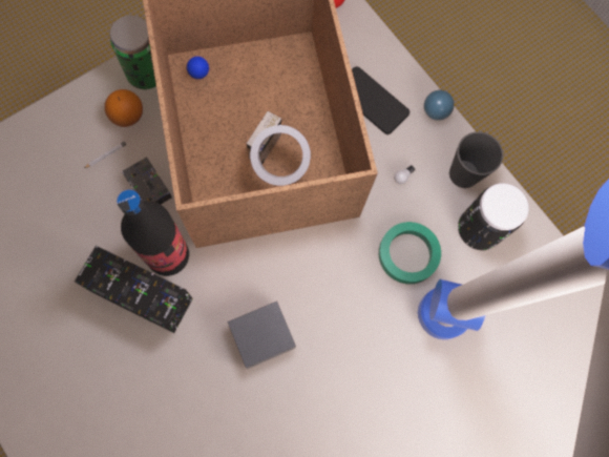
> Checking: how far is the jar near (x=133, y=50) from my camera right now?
The depth is 1074 millimetres.
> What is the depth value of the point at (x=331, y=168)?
About 1167 millimetres from the camera.
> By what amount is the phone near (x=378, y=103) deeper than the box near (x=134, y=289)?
Roughly 197 millimetres farther from the camera.
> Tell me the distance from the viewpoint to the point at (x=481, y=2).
The depth is 2329 millimetres.
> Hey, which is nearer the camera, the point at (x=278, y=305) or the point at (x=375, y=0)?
The point at (x=278, y=305), by the look of it.
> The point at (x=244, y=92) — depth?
The point at (x=244, y=92) sits about 1204 millimetres away.
